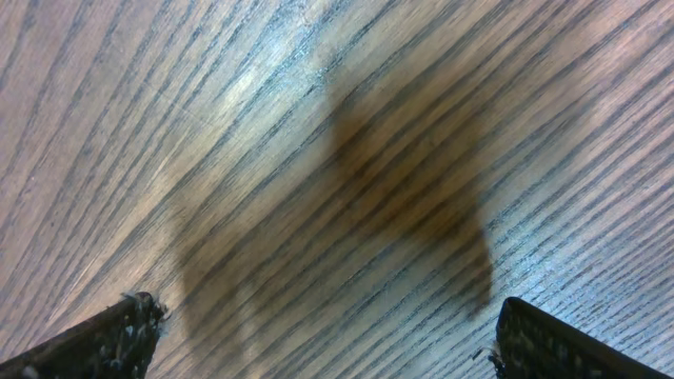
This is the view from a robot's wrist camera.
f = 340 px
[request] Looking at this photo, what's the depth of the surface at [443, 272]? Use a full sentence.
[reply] The surface at [443, 272] has a depth from the camera of 10 cm.
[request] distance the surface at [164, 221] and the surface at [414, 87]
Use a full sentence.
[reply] Measured point to point, the surface at [164, 221] and the surface at [414, 87] are 8 cm apart.
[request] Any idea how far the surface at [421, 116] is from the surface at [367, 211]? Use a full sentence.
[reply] The Euclidean distance from the surface at [421, 116] to the surface at [367, 211] measures 3 cm.
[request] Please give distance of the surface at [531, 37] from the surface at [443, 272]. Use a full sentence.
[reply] The surface at [531, 37] and the surface at [443, 272] sit about 7 cm from each other.
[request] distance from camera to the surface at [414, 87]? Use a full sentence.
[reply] The picture puts the surface at [414, 87] at a depth of 9 cm.
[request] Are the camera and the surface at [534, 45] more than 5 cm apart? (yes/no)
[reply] Yes
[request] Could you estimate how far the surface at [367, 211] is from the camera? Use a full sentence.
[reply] The estimated depth of the surface at [367, 211] from the camera is 10 cm.
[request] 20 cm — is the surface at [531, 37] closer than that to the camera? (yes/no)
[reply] Yes
